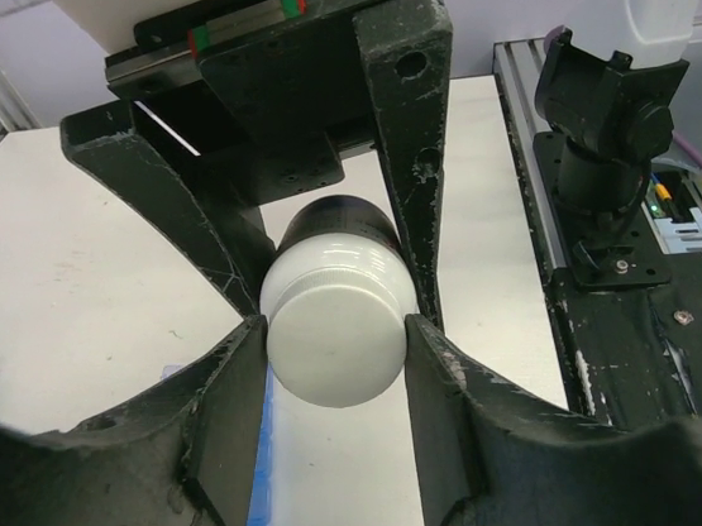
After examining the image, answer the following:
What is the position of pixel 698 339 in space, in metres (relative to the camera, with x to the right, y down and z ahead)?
(0.239, 0.053, 0.341)

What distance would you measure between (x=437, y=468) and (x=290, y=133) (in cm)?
10.5

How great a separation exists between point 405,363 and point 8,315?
0.483m

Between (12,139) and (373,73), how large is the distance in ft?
2.581

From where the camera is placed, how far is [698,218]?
1.358ft

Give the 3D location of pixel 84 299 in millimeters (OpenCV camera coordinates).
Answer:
(-258, 35, 470)

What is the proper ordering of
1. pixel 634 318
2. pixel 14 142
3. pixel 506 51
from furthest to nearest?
pixel 14 142, pixel 506 51, pixel 634 318

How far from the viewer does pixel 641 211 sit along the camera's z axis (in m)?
0.415

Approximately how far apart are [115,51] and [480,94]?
52.9 centimetres

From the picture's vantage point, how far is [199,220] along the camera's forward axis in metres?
0.146

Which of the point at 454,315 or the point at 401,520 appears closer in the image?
the point at 401,520

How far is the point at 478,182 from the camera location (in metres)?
0.487

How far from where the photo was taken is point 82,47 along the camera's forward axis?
0.673 meters

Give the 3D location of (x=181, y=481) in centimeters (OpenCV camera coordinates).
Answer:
(-2.3, 3.0, 6.7)

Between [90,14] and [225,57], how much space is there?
33mm

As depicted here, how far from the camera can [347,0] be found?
11.3cm

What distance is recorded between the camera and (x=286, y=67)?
0.411 feet

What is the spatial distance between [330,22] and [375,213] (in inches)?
3.09

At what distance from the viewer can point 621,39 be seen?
0.304 meters

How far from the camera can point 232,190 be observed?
17.9 cm

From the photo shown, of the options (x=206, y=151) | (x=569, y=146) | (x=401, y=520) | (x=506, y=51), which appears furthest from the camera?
(x=506, y=51)

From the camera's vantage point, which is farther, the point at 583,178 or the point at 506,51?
the point at 506,51

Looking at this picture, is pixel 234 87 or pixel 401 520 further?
pixel 401 520
